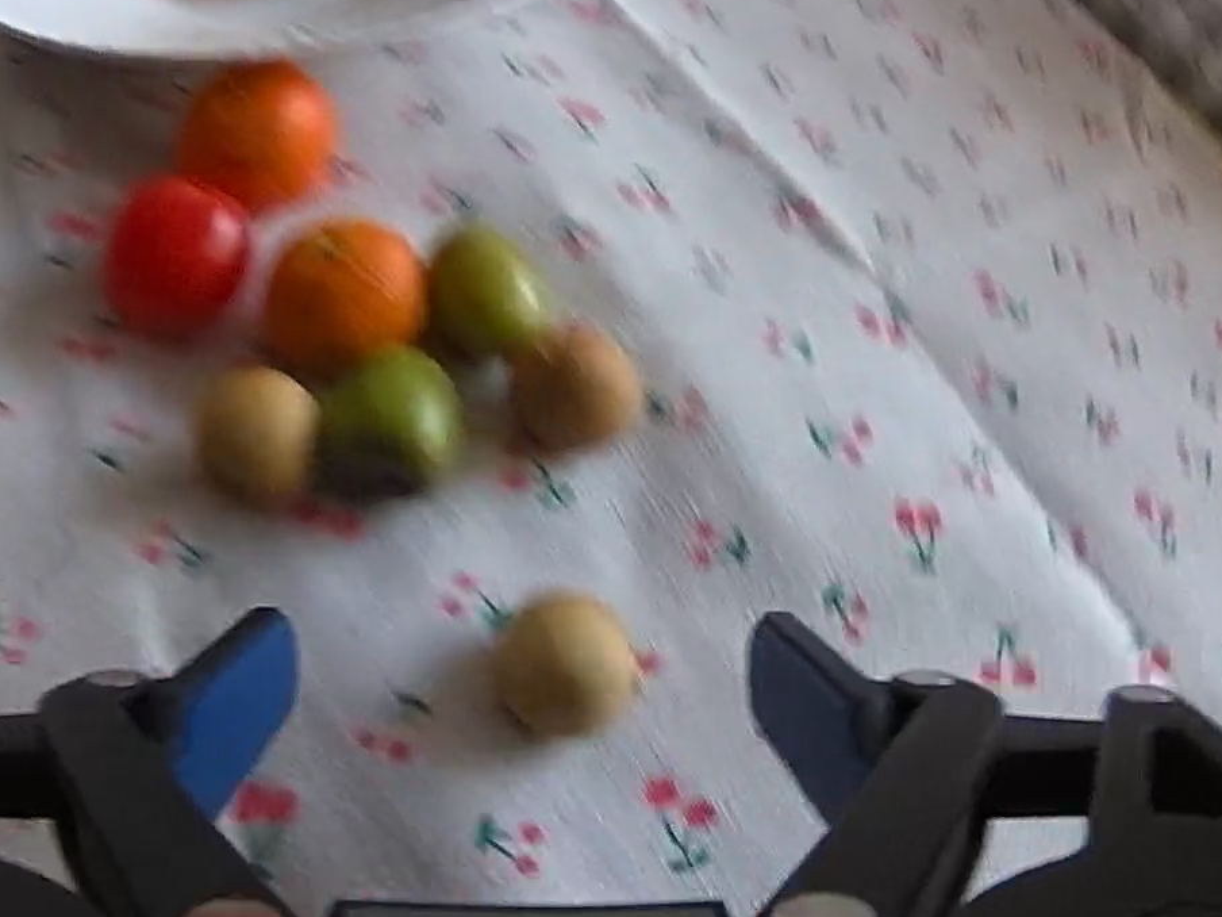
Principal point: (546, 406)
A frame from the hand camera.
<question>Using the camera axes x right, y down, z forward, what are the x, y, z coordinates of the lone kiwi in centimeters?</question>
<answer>(0.7, 4.8, 17.3)</answer>
